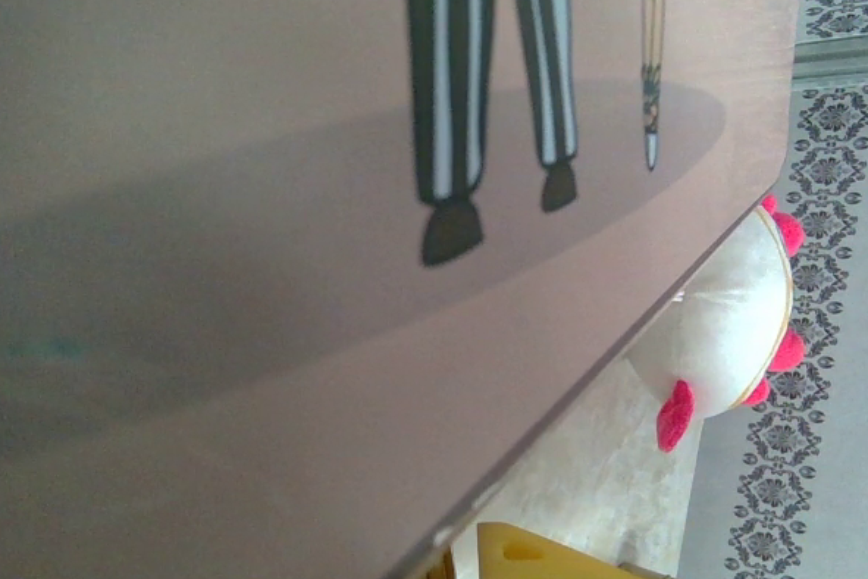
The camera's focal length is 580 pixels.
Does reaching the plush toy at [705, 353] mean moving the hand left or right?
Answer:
Should be right.
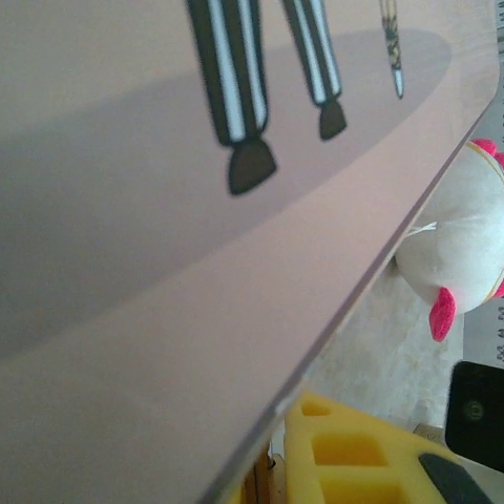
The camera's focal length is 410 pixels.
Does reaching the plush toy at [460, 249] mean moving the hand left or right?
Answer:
Should be right.
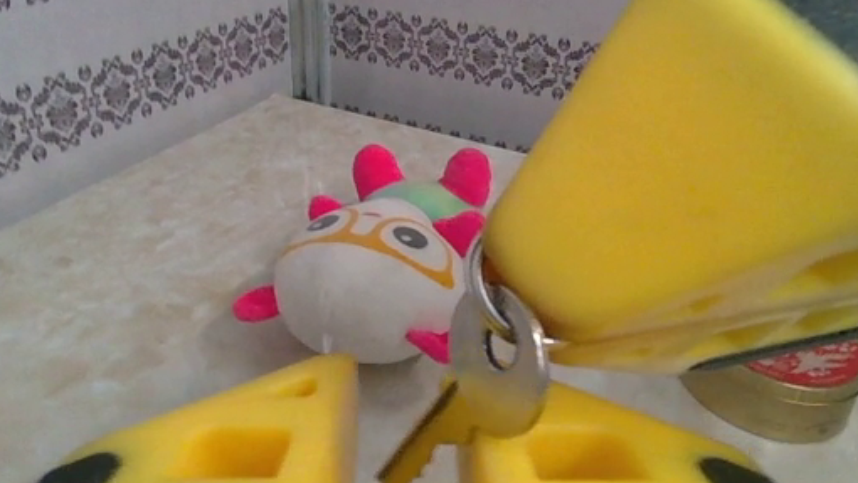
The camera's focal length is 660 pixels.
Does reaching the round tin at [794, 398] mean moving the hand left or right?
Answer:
Should be right.
